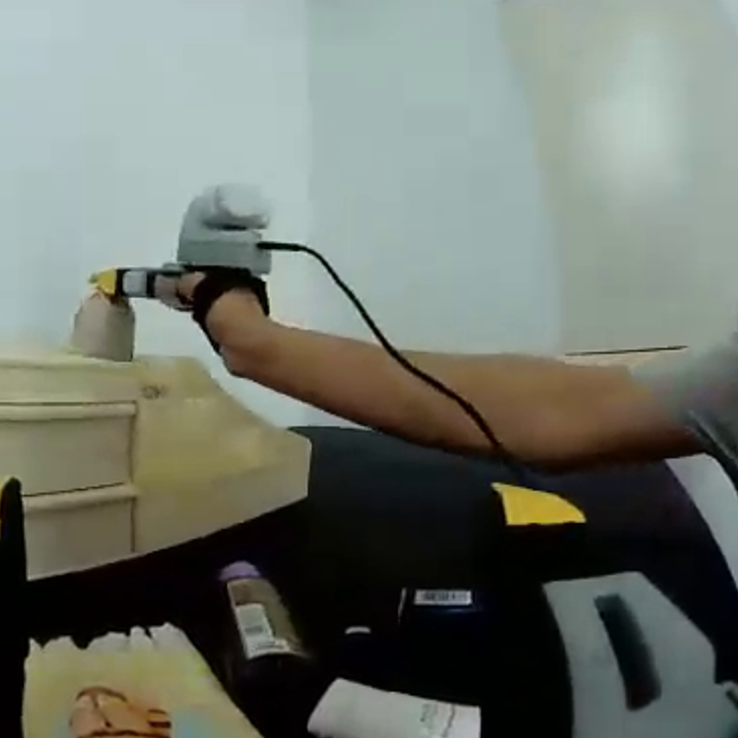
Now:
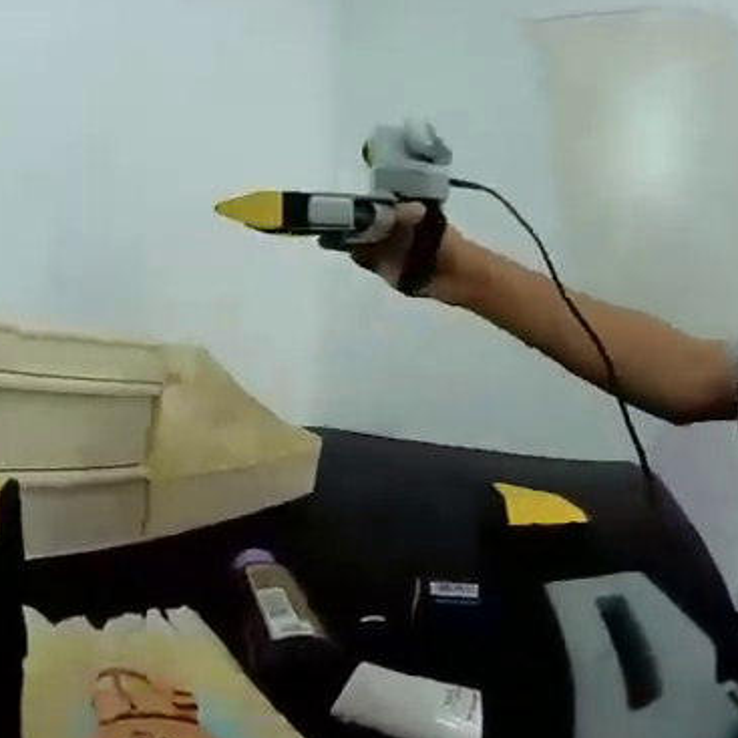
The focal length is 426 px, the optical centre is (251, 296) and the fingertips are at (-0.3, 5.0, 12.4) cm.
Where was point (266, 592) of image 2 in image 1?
[244, 608]
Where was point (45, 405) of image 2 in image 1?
[26, 429]
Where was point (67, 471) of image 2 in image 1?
[53, 495]
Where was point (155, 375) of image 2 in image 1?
[132, 393]
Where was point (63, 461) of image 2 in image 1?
[48, 485]
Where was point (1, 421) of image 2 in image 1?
out of view
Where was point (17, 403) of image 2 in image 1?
out of view
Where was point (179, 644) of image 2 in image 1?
[159, 662]
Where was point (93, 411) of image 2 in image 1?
[73, 433]
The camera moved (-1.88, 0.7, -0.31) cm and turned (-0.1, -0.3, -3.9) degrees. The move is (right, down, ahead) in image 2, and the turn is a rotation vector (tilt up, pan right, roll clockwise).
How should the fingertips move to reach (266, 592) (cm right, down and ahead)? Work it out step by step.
In image 1: (244, 608)
Lens distortion: too large to triangulate
Estimated depth ≈ 16.7 cm
Right of the camera ≈ 0.7 cm
Down from the camera ≈ 14.0 cm
From the fingertips = (right, down, depth) - fingertips = (0.7, 14.0, 16.7) - (-0.3, 5.0, 12.4) = (1.0, 9.0, 4.3) cm
If I closed now, would that point be between the fingertips? no
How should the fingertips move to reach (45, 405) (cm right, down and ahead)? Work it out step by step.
In image 1: (26, 429)
Lens distortion: too large to triangulate
Estimated depth ≈ 21.8 cm
Right of the camera ≈ -11.8 cm
Down from the camera ≈ 6.2 cm
From the fingertips = (right, down, depth) - fingertips = (-11.8, 6.2, 21.8) - (-0.3, 5.0, 12.4) = (-11.5, 1.2, 9.4) cm
If I closed now, would that point be between the fingertips? no
